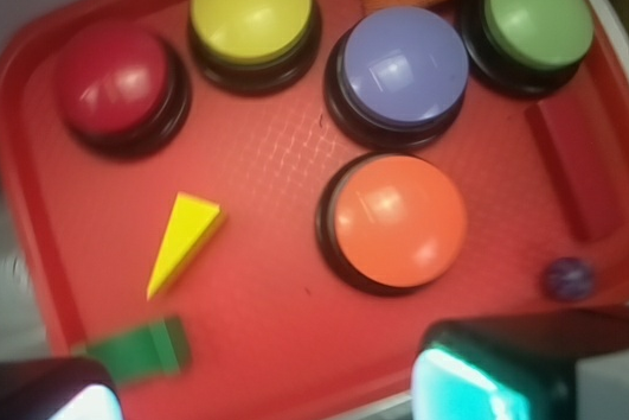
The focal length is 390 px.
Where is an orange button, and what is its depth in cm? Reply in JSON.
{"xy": [395, 212], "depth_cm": 20.8}
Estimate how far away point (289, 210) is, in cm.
24.2
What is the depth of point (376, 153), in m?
0.23
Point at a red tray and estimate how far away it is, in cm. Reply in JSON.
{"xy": [295, 349], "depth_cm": 23.6}
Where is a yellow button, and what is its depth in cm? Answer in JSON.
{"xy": [252, 0], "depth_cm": 21.4}
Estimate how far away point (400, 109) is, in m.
0.21
